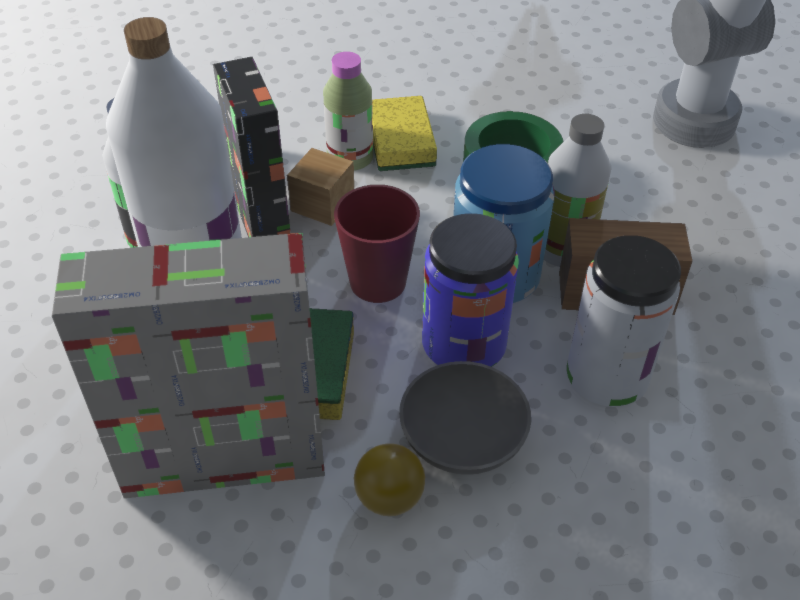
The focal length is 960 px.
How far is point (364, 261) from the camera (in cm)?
87.6
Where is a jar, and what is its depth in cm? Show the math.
Position in the image: (469, 289)
Edges: (467, 361), (473, 213)
Size in pixels = sqrt((473 - 467)**2 + (361 - 213)**2) = 148 px
Real size ~ 13.1 cm
Depth = focal length * real size / size in pixels = 960 * 13.1 / 148 = 85.0 cm
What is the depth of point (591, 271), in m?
0.778
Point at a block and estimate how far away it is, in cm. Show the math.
Position in the image: (319, 185)
Edges: (308, 216), (330, 154)
Size in pixels = sqrt((330 - 308)**2 + (216 - 154)**2) = 66 px
Real size ~ 6.8 cm
Depth = focal length * real size / size in pixels = 960 * 6.8 / 66 = 98.9 cm
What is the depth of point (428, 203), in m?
1.023
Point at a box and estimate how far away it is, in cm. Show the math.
Position in the image: (195, 361)
Edges: (76, 377), (313, 355)
Size in pixels = sqrt((313 - 76)**2 + (377 - 355)**2) = 238 px
Real size ~ 16.3 cm
Depth = focal length * real size / size in pixels = 960 * 16.3 / 238 = 65.7 cm
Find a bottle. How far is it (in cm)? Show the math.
Position in the image: (348, 111)
Edges: (324, 112), (371, 110)
Size in pixels = sqrt((371 - 324)**2 + (112 - 110)**2) = 47 px
Real size ~ 4.9 cm
Depth = focal length * real size / size in pixels = 960 * 4.9 / 47 = 100.1 cm
